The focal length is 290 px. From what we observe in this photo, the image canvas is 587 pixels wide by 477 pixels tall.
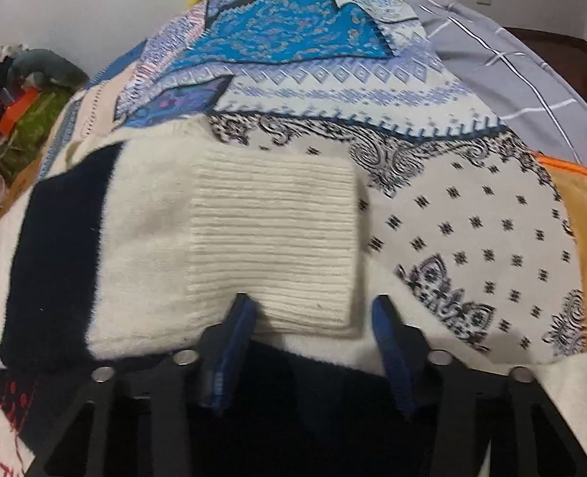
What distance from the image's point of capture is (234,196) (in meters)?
0.126

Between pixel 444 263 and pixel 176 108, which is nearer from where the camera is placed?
pixel 444 263

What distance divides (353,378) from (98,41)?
1745mm

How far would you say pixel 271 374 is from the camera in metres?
0.104

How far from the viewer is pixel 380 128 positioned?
0.566 ft

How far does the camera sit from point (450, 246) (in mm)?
133

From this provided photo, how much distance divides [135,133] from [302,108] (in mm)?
110

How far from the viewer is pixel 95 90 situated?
0.473 m

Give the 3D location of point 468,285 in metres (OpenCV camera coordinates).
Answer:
(0.088, 0.024, 0.126)

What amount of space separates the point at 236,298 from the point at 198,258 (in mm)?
23

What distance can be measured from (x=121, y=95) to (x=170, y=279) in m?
0.481

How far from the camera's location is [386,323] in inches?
3.69

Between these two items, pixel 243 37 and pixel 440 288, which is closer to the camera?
pixel 440 288

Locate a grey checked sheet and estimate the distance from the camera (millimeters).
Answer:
(530, 77), 184 millimeters

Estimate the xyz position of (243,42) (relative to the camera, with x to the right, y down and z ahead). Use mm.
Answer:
(-65, -239, 293)

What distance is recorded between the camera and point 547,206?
12.3cm

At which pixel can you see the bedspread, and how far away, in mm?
[366, 77], 210 mm

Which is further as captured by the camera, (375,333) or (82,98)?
(82,98)

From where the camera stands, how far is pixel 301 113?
171 millimetres
